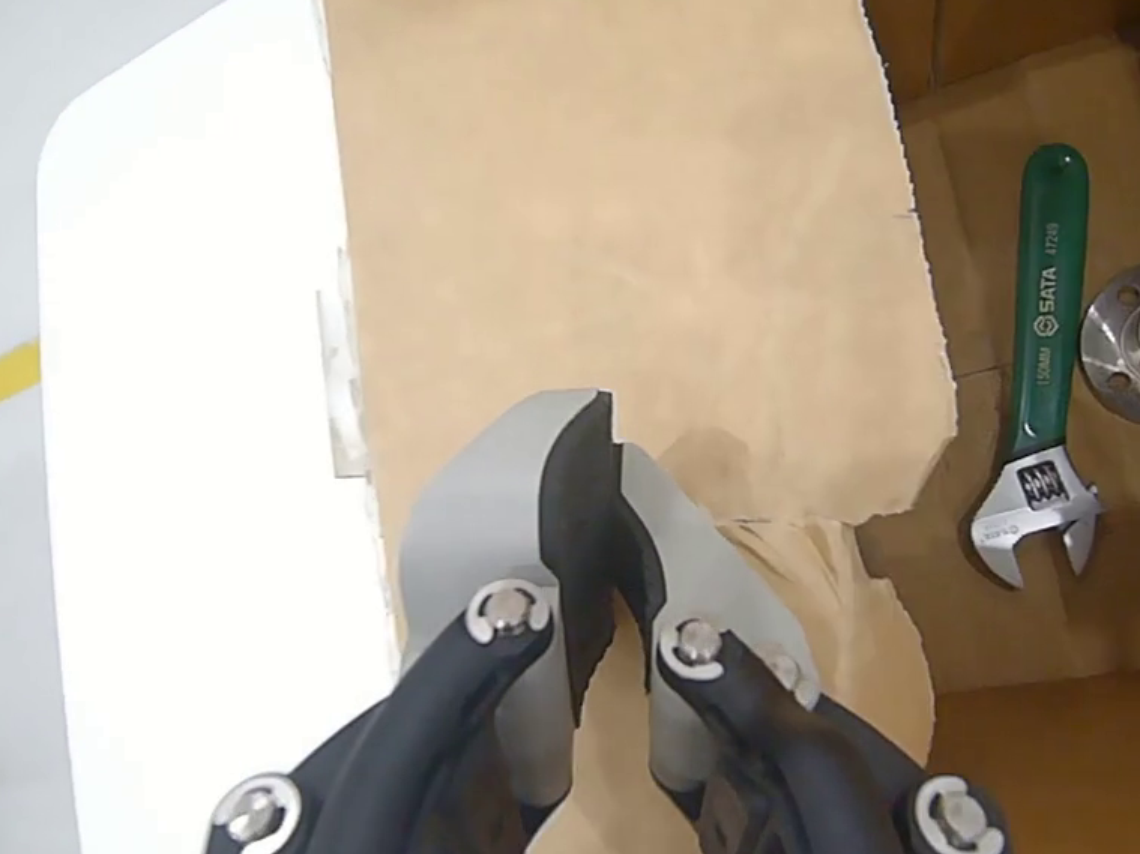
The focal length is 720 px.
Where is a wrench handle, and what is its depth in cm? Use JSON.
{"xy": [1055, 192], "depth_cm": 25.0}
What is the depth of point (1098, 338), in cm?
24.3
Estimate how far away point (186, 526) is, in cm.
39.6
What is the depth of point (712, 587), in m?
0.102
